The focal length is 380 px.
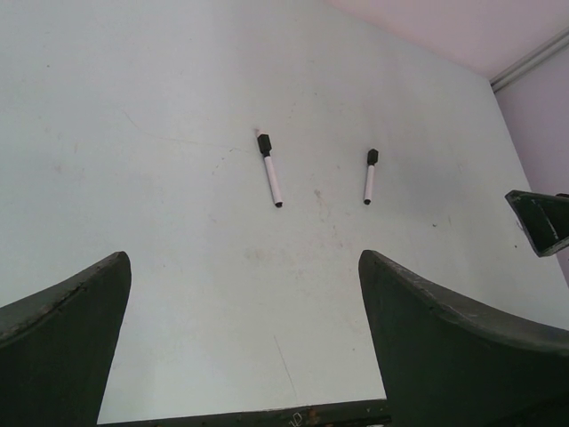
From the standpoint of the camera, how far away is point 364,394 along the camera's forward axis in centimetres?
46.3

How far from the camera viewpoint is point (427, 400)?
0.096 m

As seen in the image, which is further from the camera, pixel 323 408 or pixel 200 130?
pixel 200 130

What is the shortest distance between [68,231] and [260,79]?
35.7cm

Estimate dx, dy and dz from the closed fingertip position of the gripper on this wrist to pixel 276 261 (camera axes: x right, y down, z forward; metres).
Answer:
(0.004, 0.041, 0.318)

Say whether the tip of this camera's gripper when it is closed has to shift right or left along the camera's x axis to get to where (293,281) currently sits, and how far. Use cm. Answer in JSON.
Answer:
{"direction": "right", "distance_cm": 2.6}

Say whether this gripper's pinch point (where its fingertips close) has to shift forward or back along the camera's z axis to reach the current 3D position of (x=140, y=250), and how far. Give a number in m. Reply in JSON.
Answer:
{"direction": "forward", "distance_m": 0.236}

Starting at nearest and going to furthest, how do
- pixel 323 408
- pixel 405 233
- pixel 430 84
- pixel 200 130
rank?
pixel 323 408 → pixel 200 130 → pixel 405 233 → pixel 430 84

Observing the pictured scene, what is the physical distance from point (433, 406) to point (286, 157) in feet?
1.533

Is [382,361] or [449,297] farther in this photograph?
[382,361]

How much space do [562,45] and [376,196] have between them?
2.196ft

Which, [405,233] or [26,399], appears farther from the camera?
[405,233]

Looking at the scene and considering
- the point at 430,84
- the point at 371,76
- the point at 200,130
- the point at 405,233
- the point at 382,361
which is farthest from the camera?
the point at 430,84

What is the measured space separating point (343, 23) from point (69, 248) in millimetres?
664

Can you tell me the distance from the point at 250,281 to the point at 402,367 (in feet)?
1.107

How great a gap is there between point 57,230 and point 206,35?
36.2 centimetres

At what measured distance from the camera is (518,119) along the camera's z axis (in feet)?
3.226

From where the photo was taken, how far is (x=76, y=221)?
362 millimetres

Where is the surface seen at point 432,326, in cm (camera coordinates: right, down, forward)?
(3.5, 2.6, 9.3)

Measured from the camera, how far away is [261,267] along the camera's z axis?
45.4cm

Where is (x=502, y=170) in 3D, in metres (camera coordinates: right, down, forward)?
(0.468, -0.093, 0.862)

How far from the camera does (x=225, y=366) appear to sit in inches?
15.24

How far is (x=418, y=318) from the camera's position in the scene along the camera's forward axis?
10.0cm

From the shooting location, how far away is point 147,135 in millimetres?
439

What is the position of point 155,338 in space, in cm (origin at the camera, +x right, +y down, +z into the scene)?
(-12.6, 12.2, 36.1)

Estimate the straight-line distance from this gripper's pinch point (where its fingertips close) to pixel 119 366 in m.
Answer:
0.261

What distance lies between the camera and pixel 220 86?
1.738 ft
